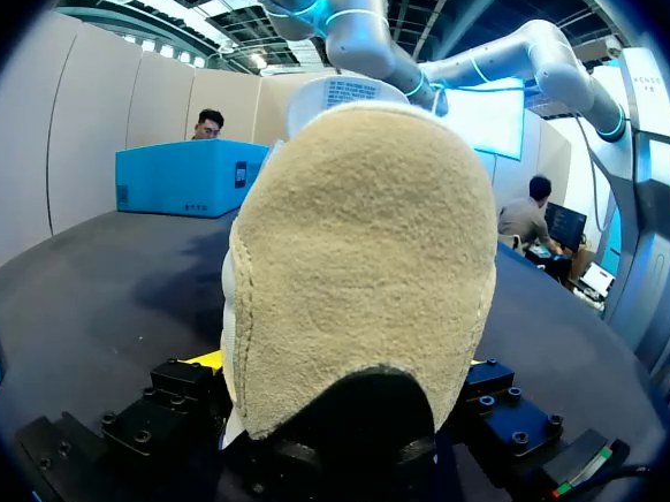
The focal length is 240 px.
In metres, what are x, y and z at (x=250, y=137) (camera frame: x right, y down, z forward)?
(-0.963, -1.303, 2.456)

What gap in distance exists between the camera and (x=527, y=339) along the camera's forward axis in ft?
0.54

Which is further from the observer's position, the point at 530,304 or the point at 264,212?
the point at 530,304

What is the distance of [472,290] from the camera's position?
5.3cm

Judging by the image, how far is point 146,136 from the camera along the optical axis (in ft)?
4.70

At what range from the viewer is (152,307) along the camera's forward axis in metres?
0.15

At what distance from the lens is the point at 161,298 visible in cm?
16.1

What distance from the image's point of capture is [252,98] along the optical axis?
2256mm

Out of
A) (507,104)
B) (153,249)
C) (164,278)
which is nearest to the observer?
(164,278)

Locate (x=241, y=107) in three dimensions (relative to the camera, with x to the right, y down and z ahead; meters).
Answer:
(-1.030, -1.593, 2.213)

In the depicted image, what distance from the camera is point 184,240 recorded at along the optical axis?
0.939 feet

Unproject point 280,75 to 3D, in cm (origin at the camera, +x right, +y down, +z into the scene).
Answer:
(-60.5, -197.3, 216.2)

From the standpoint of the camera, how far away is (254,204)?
0.05 metres

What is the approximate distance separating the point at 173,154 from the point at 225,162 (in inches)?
4.19

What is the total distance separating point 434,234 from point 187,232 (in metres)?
0.36

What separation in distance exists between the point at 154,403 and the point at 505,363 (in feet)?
0.68

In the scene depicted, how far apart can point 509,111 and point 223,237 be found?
1.93 meters

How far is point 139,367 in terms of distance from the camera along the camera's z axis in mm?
95

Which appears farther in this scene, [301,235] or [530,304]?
[530,304]

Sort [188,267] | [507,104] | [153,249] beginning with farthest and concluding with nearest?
[507,104] → [153,249] → [188,267]

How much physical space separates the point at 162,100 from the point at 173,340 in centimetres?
237.8

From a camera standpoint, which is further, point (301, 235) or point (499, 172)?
point (499, 172)

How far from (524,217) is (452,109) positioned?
99.6 centimetres
